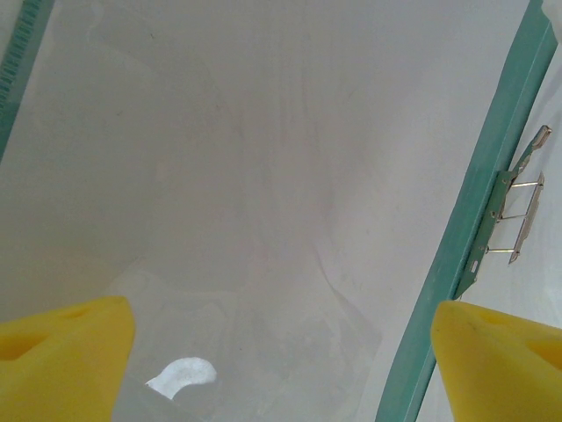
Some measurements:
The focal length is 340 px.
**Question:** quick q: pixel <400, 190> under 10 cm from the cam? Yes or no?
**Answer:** No

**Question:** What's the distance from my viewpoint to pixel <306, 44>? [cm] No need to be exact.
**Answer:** I'd say 12 cm.

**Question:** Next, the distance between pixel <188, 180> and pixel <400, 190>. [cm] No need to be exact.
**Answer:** approx 11 cm

